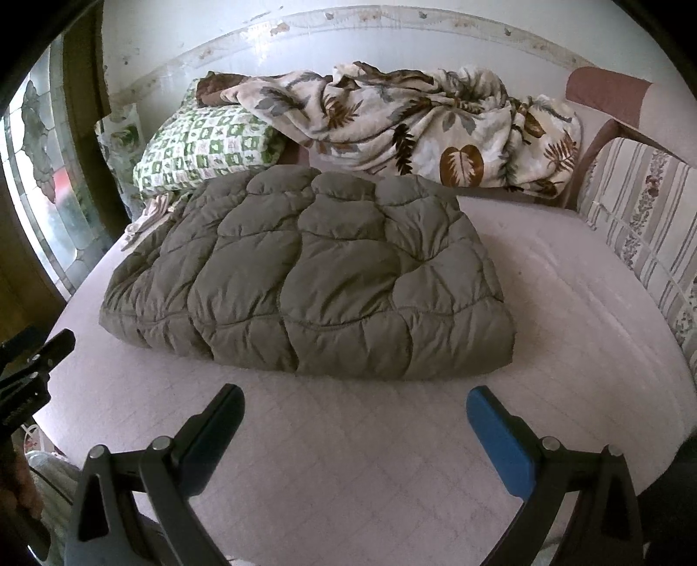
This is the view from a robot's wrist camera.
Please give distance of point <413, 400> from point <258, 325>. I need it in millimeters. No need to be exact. roughly 162 mm
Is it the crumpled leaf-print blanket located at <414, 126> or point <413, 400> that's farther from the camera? the crumpled leaf-print blanket located at <414, 126>
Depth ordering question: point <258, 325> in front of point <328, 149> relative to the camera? yes
